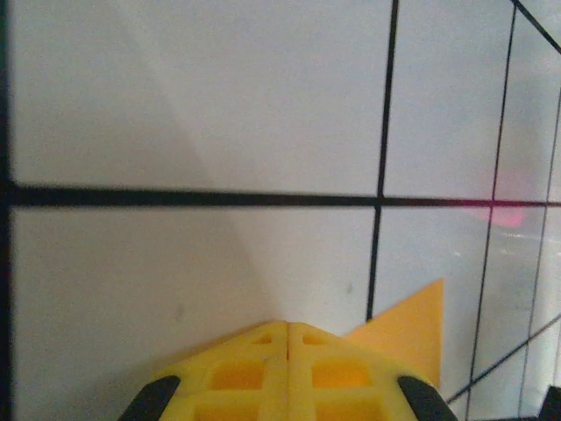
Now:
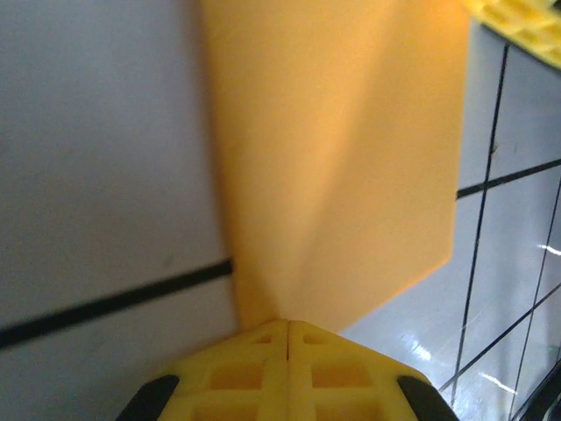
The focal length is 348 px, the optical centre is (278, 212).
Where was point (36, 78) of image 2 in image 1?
out of view
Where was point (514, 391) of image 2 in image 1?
out of view
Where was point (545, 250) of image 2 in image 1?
out of view
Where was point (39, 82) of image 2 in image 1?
out of view
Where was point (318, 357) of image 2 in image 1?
on the gripper
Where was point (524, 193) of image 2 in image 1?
out of view
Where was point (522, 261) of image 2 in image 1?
out of view
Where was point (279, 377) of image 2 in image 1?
on the gripper
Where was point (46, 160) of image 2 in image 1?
out of view
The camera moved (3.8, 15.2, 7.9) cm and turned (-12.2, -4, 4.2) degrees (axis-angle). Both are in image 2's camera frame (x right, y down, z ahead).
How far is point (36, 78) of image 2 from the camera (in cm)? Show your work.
In image 1: out of view, so can't triangulate
Depth: about 5.1 cm
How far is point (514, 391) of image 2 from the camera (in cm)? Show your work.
In image 1: out of view, so can't triangulate
Depth: about 25.0 cm
